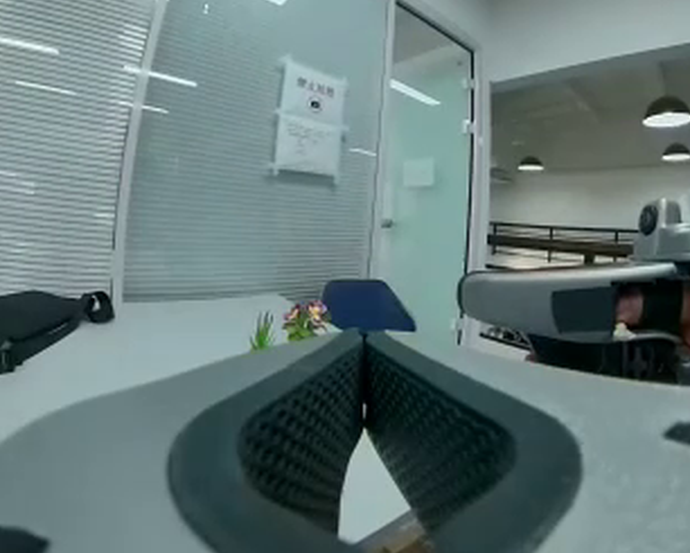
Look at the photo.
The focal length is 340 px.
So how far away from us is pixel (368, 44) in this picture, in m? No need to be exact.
1.37 metres
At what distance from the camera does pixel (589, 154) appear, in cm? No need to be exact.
400 centimetres
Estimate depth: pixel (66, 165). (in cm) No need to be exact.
83 centimetres
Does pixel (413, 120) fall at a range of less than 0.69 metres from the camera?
No
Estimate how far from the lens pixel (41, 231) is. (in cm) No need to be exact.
83 centimetres
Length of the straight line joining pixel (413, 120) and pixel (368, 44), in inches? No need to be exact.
20 inches
